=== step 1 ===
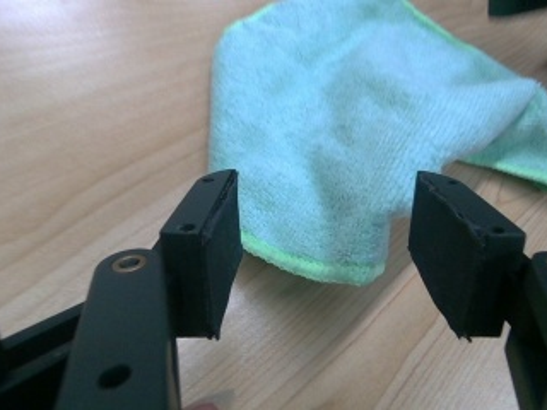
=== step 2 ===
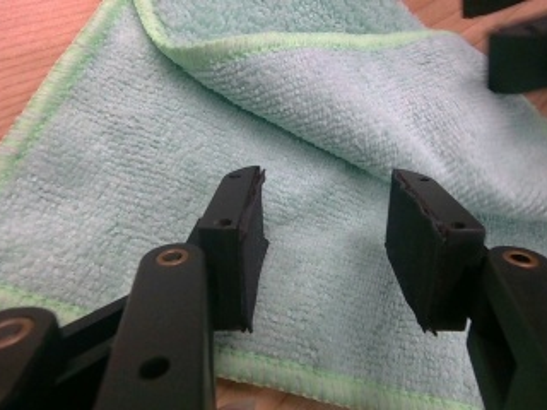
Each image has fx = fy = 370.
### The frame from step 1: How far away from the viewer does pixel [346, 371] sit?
5.5 inches

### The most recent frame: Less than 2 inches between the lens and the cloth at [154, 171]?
nope

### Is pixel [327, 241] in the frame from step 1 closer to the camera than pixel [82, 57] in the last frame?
nope

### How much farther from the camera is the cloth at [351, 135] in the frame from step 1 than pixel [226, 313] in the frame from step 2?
4.2 inches

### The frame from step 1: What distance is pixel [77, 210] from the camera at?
6.2 inches

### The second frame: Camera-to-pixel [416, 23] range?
6.2 inches

